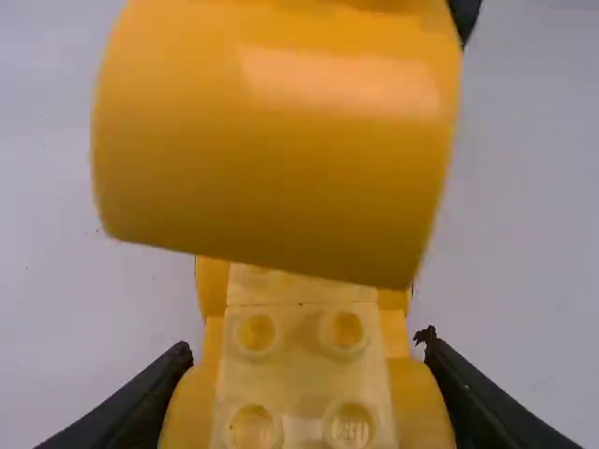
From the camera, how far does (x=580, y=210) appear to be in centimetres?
14.0

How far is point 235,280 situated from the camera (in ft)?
0.26

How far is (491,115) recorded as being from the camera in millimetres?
176

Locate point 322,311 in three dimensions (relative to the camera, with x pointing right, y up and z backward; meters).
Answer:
(0.003, -0.017, -0.073)

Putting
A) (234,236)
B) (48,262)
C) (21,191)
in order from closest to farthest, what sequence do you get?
(234,236)
(48,262)
(21,191)

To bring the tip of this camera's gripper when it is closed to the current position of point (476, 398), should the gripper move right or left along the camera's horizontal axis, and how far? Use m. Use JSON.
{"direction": "right", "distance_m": 0.029}

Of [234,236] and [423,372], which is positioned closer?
[234,236]

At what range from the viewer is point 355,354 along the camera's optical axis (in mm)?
68

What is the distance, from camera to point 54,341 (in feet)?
0.38

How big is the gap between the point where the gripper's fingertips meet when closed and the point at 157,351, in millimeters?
50

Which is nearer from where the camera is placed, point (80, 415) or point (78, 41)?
point (80, 415)

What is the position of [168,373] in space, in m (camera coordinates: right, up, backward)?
(-0.028, -0.029, -0.073)

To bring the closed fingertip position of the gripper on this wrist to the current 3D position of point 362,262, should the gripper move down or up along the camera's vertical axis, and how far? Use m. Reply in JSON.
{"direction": "up", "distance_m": 0.031}

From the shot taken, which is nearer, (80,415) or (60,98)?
(80,415)

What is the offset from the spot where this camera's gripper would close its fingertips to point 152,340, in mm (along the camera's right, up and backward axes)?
(-49, -1, -19)

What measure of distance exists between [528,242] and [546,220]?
0.048 feet

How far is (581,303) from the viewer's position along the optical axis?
0.12 m

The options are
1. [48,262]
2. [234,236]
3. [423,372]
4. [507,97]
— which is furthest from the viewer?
[507,97]

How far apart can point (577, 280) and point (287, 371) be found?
0.11 metres

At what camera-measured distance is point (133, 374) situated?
0.11m

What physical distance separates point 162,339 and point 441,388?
84 mm

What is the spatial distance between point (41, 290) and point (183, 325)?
0.178ft

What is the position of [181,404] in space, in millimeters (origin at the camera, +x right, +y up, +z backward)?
(-23, -32, -66)

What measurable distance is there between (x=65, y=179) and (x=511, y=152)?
0.20 m

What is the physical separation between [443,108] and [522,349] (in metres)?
0.10

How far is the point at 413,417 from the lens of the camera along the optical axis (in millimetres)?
63

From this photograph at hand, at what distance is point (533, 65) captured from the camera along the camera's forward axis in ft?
0.66
